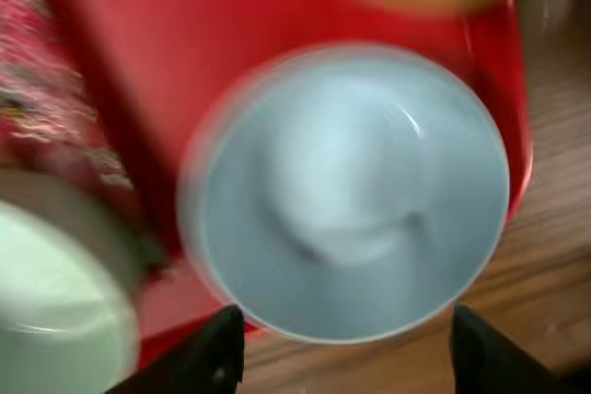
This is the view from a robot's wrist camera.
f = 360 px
Q: Which vertical line of a 3x3 composition grid lies farther from the greener bowl at (43, 286): right or left?
A: right
Q: Going by the picture, should the greener bowl at (43, 286) be shifted left or right to make it more off-centre?
A: left
